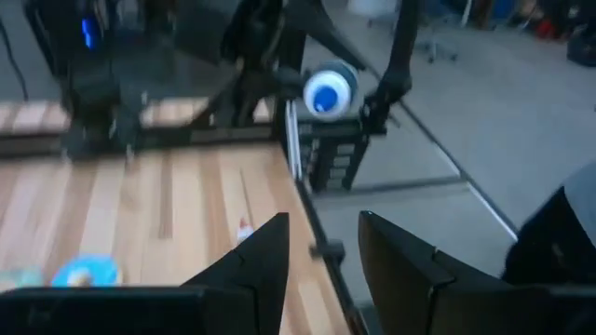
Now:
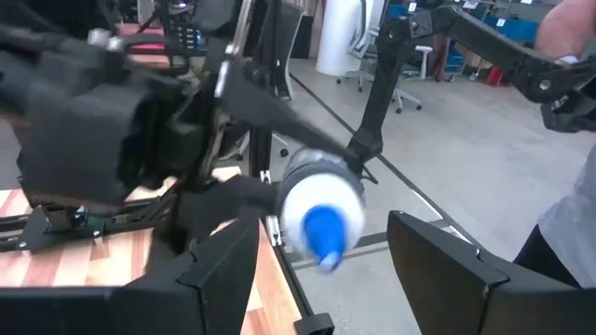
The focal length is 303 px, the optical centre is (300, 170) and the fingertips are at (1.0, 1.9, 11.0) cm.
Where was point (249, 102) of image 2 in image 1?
[301, 13]
